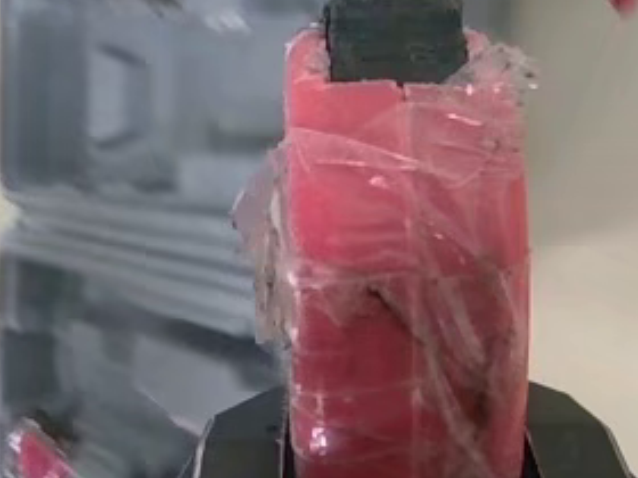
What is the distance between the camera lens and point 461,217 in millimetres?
66

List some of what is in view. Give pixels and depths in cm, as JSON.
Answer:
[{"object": "red tape roll", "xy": [406, 312], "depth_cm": 6.4}]

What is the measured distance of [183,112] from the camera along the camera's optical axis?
0.695ft

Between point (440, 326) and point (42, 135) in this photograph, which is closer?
point (440, 326)

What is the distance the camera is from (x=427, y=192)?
6.7 cm

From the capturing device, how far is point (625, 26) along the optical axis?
0.457 ft

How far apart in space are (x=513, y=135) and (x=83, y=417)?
225 mm

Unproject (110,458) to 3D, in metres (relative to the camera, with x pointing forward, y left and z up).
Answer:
(0.249, 0.060, -0.063)

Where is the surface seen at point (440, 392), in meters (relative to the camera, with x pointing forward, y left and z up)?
(0.065, -0.009, -0.011)

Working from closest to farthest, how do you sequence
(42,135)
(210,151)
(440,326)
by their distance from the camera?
(440,326), (210,151), (42,135)

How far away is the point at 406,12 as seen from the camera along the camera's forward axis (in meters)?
0.078

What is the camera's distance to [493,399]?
6.6 cm

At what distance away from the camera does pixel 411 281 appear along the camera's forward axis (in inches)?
2.54

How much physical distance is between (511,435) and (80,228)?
0.197 metres

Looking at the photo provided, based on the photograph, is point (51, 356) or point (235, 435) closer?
point (235, 435)

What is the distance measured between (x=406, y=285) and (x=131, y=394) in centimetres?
18.8

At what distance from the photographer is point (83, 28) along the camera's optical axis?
9.85 inches

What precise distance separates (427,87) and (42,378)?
0.829ft
